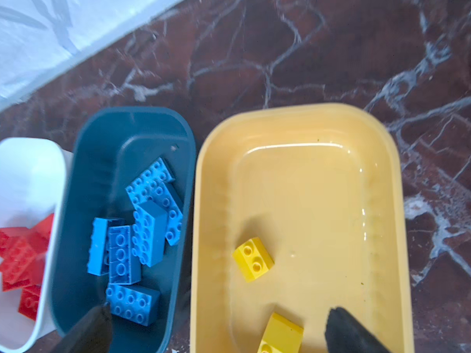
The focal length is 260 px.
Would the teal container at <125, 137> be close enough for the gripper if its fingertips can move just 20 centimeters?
no
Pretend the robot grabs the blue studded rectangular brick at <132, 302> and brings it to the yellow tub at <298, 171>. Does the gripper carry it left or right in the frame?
right
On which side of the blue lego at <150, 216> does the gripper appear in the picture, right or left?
right
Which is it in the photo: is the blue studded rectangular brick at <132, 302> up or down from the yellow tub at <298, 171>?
down
